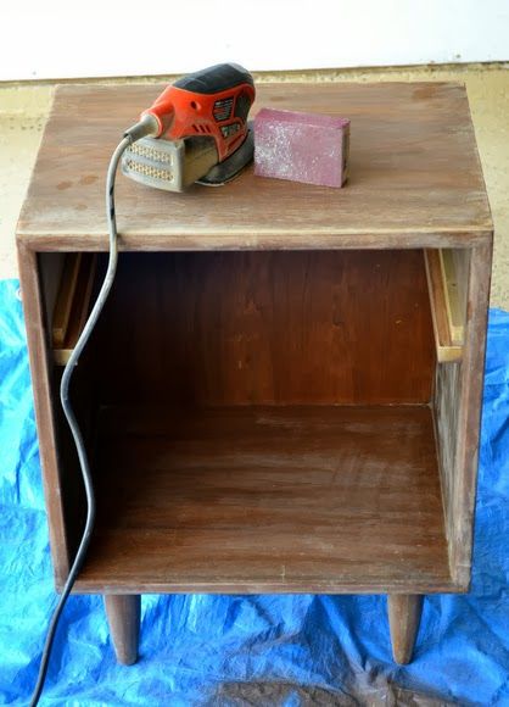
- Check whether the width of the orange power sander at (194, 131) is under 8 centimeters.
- no
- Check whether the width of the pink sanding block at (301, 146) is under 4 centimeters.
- no
